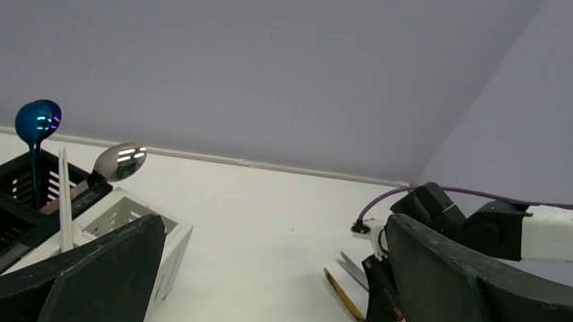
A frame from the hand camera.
Question: Does the black container near (11, 227) lie closer than 25 in to the tips of the claw? Reply YES or NO.
Answer: YES

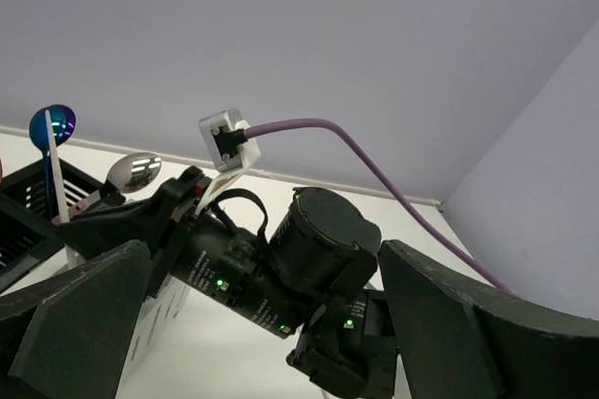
Question: Does the blue spoon near (64, 117) lie closer than 36 in to the tips of the claw? Reply YES or NO.
Answer: YES

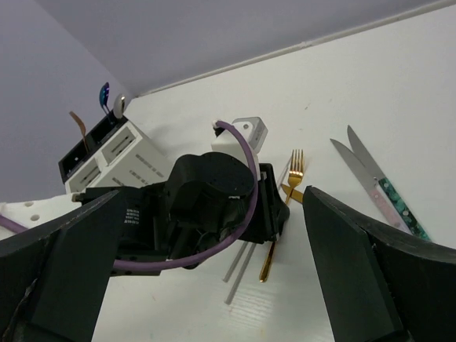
Question: Does the gold knife near (297, 196) lie closer than 20 in to the tips of the claw? Reply YES or NO.
Answer: YES

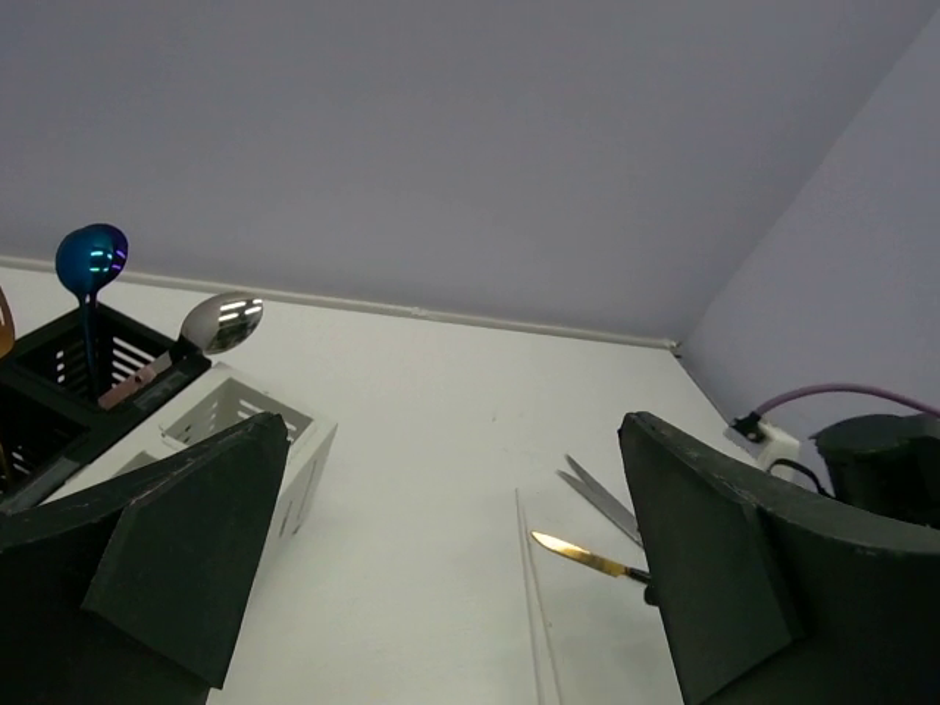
Question: Does the black container near (56, 429) lie closer than 33 in to the tips of the claw? Reply YES or NO.
Answer: YES

